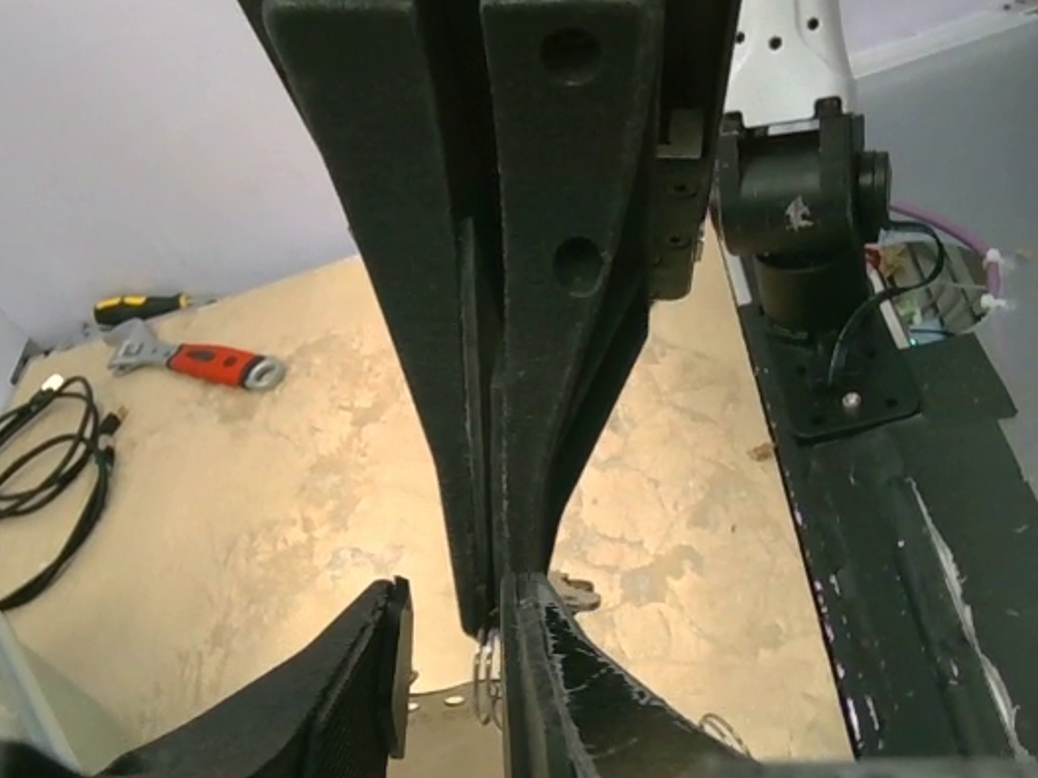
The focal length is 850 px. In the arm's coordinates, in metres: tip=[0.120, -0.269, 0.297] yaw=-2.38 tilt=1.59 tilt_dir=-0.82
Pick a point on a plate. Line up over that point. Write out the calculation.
Plate: pixel (446, 749)
Going straight down, the gripper lands at: (485, 622)
Gap right in the image ≈ -0.134 m
Gap up in the image ≈ 0.104 m, after correcting for the viewing angle (in raw pixels, the point is below the landing spot)
Image right, in the arm's axes = (cos(yaw), sin(yaw)) = (cos(-2.38), sin(-2.38)) = (-0.724, -0.690)
Image up, in the arm's axes = (-sin(yaw), cos(yaw)) = (0.690, -0.724)
Move = gap right · image right + gap up · image up = -0.134 · (-0.724, -0.690) + 0.104 · (0.690, -0.724) = (0.169, 0.017) m
Target = tip + move = (0.120, -0.269) + (0.169, 0.017) = (0.289, -0.252) m
Distance to move = √(0.169² + 0.017²) = 0.170 m
Lined up before moving (within 0.02 m)? 0.170 ≥ 0.02, so no
